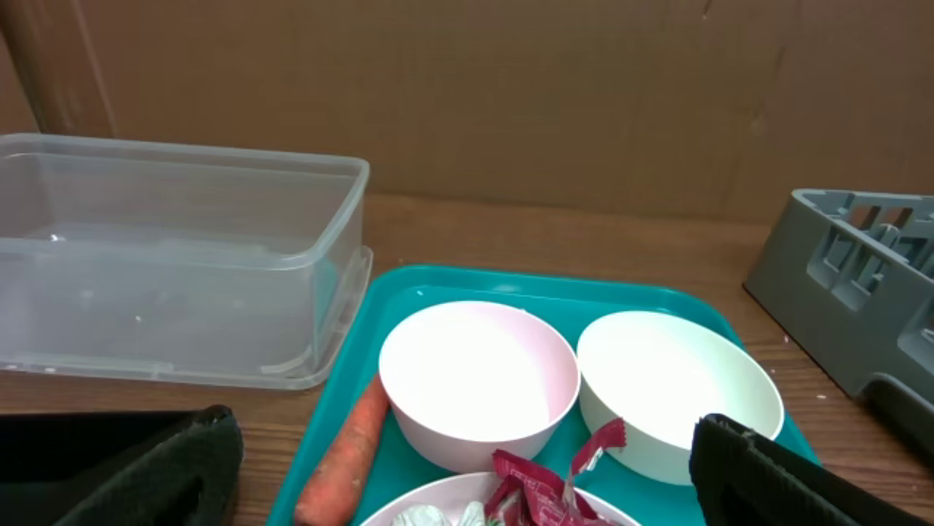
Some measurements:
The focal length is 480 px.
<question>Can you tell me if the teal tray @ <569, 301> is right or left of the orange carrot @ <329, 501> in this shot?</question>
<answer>right</answer>
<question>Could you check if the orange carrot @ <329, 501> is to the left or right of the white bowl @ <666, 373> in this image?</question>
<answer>left</answer>
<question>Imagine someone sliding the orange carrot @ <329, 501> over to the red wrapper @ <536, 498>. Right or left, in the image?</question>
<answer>right</answer>
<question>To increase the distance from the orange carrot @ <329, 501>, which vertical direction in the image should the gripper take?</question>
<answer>up</answer>
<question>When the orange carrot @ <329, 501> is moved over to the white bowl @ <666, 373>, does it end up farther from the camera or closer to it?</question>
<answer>farther</answer>
